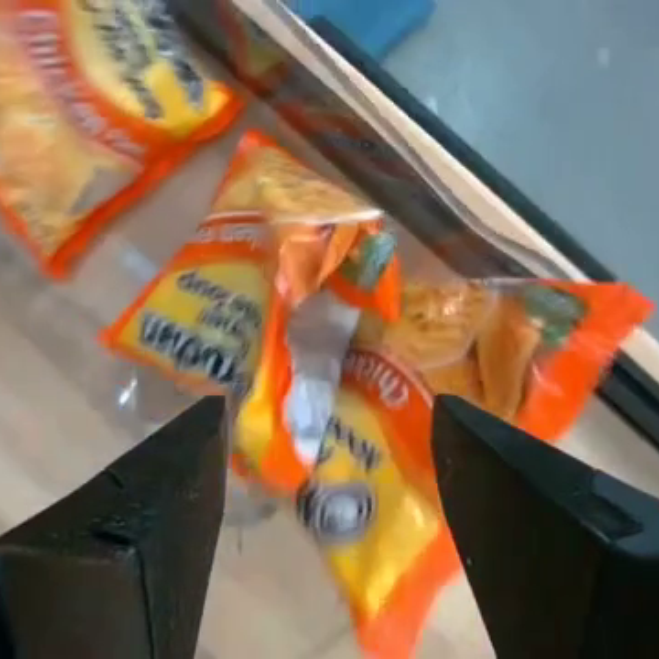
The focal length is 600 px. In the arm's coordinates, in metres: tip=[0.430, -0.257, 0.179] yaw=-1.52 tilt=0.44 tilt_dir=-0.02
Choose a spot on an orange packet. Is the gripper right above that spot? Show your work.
Orange packet: at (291, 368)
Going straight down, the gripper lands at: (314, 407)
Error right in the image ≈ -0.006 m
Error up in the image ≈ 0.011 m
Image right, in the arm's axes = (cos(yaw), sin(yaw)) = (cos(-1.52), sin(-1.52)) = (0.051, -0.999)
Image up, in the arm's axes = (-sin(yaw), cos(yaw)) = (0.999, 0.051)
Move = error right · image right + error up · image up = -0.006 · (0.051, -0.999) + 0.011 · (0.999, 0.051) = (0.011, 0.007) m
New position = tip + move = (0.430, -0.257) + (0.011, 0.007) = (0.441, -0.250) m
Length of the move = √(0.011² + 0.007²) = 0.013 m
Lined up (within 0.02 m)? 0.013 < 0.02, so yes
